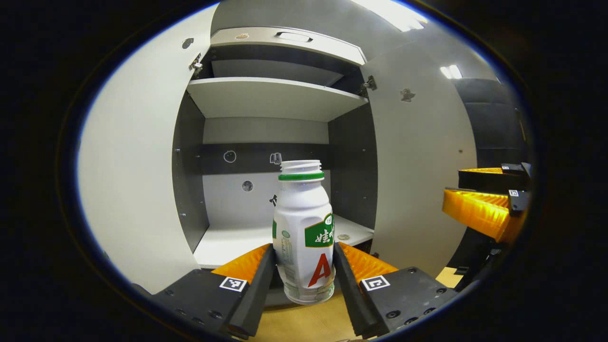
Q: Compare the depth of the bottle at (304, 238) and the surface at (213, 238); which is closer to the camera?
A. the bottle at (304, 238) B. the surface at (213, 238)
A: A
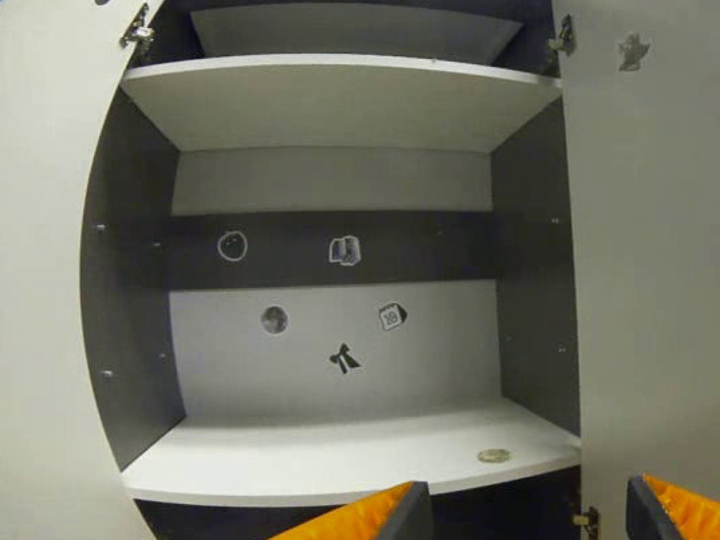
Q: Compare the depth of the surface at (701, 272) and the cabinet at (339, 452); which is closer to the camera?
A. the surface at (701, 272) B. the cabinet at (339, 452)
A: A
